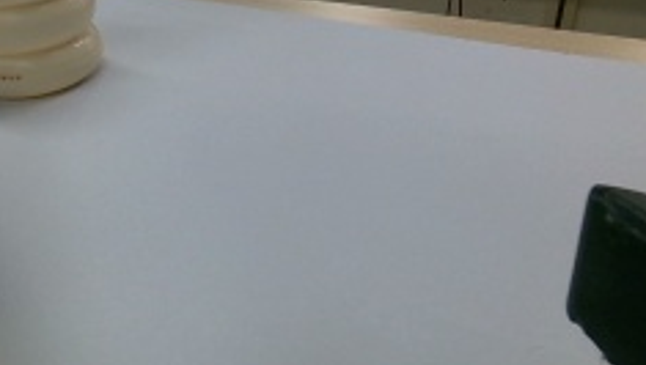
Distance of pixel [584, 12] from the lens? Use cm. 147
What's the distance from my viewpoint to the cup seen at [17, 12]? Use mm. 348
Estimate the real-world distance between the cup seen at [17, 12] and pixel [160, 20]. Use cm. 17
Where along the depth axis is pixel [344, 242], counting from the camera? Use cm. 27
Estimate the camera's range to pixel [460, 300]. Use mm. 238
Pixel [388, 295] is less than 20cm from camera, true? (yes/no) no
